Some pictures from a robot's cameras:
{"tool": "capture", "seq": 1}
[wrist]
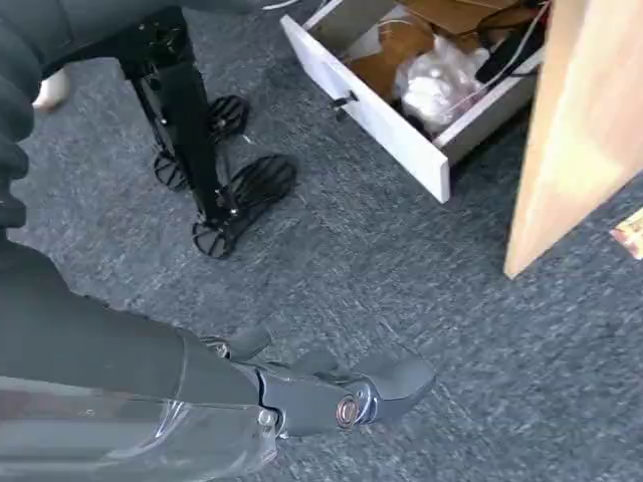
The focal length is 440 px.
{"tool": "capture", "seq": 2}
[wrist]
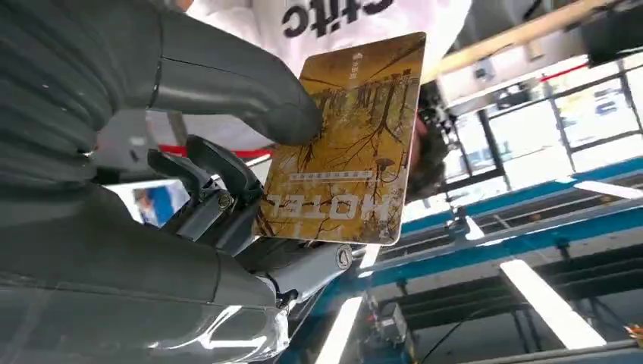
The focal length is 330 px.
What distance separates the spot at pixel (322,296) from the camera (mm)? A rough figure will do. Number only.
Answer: 4155
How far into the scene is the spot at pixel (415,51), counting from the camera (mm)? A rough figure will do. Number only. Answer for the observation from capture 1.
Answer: 753
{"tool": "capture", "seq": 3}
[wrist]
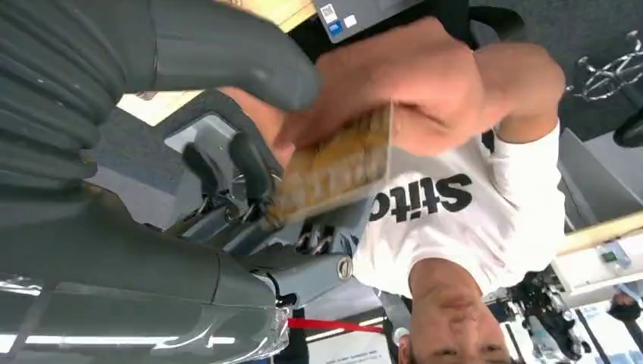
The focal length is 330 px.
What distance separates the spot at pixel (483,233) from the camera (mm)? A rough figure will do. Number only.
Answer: 619
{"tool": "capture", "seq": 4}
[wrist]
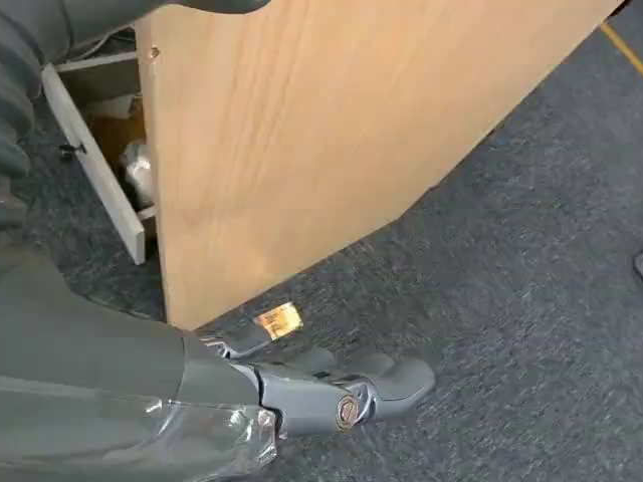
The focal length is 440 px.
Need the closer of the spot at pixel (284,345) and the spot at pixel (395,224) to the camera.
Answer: spot at pixel (284,345)
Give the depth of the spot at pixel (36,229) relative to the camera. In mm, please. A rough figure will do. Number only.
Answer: 785
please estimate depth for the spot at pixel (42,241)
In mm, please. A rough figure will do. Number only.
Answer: 780
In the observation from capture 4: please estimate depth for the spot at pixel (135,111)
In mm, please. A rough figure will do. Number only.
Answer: 901
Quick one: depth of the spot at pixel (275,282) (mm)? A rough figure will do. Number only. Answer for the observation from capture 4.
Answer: 855
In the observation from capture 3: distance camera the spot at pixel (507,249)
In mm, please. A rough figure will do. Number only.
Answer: 610
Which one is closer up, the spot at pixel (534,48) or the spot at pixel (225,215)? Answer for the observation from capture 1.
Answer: spot at pixel (534,48)
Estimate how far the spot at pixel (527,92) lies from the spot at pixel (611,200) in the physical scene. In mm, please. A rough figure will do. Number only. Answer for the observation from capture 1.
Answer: 208
